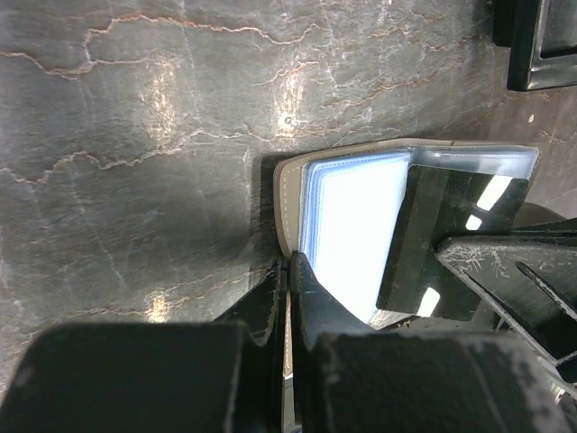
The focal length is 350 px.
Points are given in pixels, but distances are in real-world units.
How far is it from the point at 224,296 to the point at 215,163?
0.06 m

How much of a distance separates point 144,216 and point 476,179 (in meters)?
0.14

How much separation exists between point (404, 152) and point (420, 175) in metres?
0.01

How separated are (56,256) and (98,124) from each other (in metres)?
0.04

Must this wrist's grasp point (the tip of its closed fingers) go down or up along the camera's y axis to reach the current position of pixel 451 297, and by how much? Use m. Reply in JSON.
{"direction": "down", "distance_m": 0.024}

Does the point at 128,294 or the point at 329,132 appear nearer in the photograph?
the point at 128,294

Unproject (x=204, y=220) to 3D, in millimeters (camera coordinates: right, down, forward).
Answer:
(-32, 1, 125)

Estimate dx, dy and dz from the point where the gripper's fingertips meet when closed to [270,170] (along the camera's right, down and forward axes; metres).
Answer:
(-0.007, -0.037, -0.016)

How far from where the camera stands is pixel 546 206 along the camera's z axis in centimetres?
34.9

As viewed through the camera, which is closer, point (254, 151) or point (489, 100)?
point (254, 151)

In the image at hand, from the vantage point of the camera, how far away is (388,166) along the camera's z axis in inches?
5.96

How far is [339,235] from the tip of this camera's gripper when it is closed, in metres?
0.03

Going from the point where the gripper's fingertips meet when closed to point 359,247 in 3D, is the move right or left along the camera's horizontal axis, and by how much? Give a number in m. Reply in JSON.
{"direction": "right", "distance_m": 0.032}

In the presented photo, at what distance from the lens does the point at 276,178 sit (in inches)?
5.20

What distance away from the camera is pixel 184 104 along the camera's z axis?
0.10 meters

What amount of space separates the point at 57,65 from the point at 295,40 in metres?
0.07

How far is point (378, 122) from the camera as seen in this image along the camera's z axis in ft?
0.51

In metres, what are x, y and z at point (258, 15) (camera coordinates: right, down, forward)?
(-0.011, -0.061, 0.107)

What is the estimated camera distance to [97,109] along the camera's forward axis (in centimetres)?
9.2

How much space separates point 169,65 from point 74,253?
6.1 centimetres

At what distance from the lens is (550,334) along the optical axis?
0.17 metres

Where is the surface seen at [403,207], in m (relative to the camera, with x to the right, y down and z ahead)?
(0.052, -0.005, 0.166)

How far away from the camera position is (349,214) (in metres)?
0.15

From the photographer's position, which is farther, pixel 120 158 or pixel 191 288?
pixel 191 288

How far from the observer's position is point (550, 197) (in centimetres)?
34.3

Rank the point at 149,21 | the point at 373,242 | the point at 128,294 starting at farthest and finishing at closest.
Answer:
the point at 373,242
the point at 128,294
the point at 149,21

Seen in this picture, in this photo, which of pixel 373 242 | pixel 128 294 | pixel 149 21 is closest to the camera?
pixel 149 21
